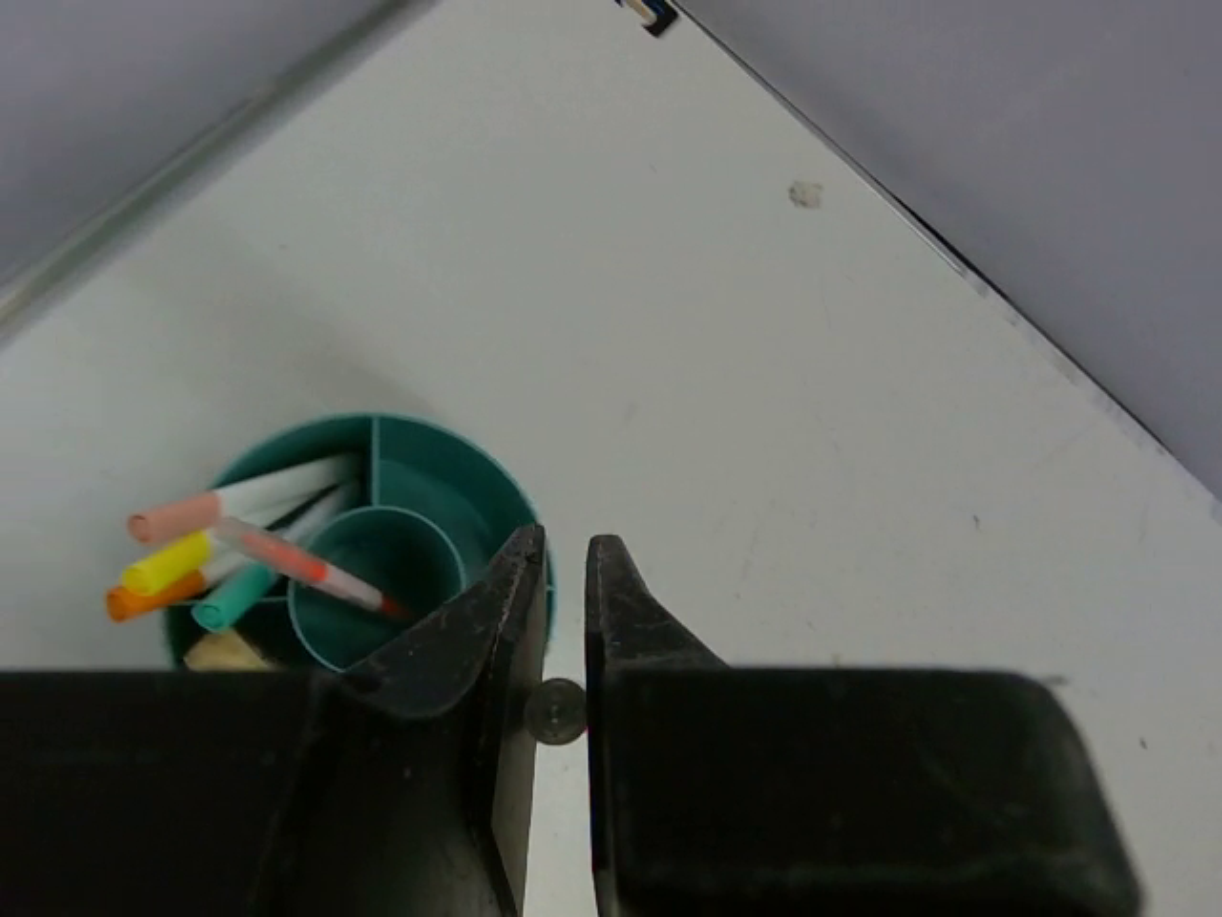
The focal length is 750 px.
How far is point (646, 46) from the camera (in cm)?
52.9
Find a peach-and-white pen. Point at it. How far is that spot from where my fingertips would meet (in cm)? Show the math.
Where the fingertips would meet: pixel (569, 550), depth ≈ 14.9 cm
Peach-and-white pen: pixel (256, 543), depth ≈ 27.0 cm
Ahead = object depth - fingertip depth = 27.0 - 14.9 = 12.1 cm
Right of the fingertips ≈ -11.8 cm
Down from the fingertips ≈ 1.1 cm
Distance = √(ahead² + right² + down²) = √(12.1² + (-11.8)² + 1.1²) = 16.9 cm
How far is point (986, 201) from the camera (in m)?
0.568
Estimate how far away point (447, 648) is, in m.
0.087
